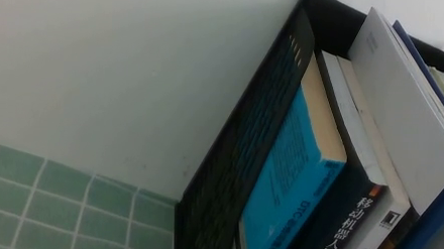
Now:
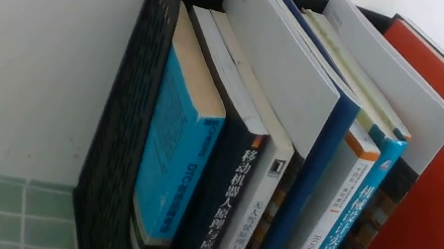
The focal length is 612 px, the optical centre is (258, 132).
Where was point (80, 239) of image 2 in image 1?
out of view
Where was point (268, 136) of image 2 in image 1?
[387, 187]
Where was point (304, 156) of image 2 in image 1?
[419, 213]
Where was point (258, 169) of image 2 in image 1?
[370, 217]
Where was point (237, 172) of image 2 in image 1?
[350, 217]
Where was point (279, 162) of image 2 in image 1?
[393, 214]
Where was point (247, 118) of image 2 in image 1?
[368, 166]
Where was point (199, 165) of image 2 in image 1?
[312, 204]
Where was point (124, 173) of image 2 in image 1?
[233, 198]
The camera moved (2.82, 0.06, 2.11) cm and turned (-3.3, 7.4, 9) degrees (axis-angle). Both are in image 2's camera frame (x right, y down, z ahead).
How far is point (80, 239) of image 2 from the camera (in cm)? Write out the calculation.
Match in image 1: out of view, so can't triangulate
Depth by eye ≈ 61.0 cm
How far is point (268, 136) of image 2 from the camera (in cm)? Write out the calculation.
Match in image 1: (387, 187)
Lens distortion: small
Without the rotation = (387, 187) rotated by (3.3, -7.4, -9) degrees = (310, 137)
Parallax in x = 310 - 268 = 42 px
Pixels from centre = 310 - 258 = 52 px
Depth = (focal length · move right - pixels from centre · move ahead) / parallax = (612 · 2.82 - 52 · 2.11) / 42 = (1725.84 - 109.72) / 42 = 1616.12 / 42 = 38.5 cm
